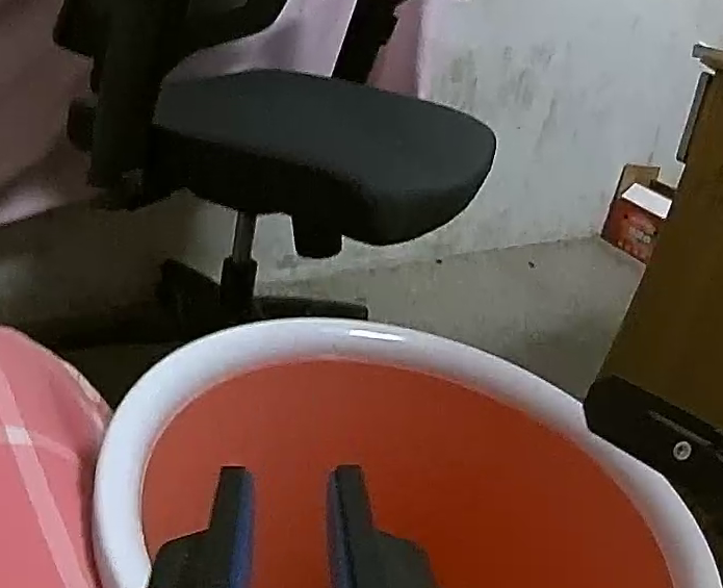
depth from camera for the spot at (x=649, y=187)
~234 centimeters.
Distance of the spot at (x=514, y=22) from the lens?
~147 centimeters.
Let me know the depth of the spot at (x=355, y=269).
~154 centimeters.
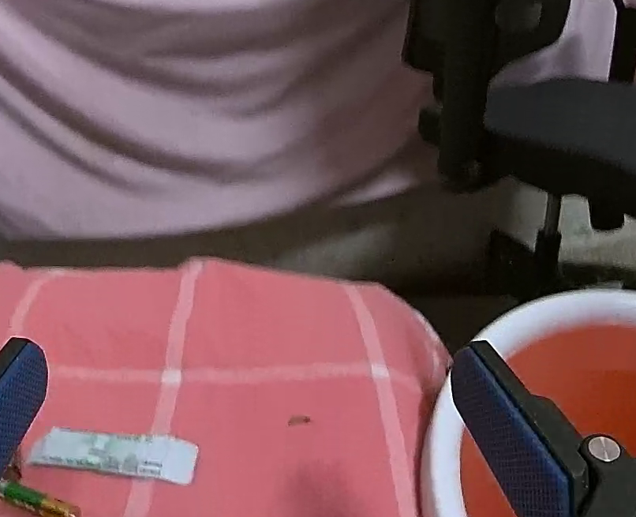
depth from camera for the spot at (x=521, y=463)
~8 centimeters.
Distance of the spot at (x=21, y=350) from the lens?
~9 centimeters.
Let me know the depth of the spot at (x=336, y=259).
~116 centimeters.
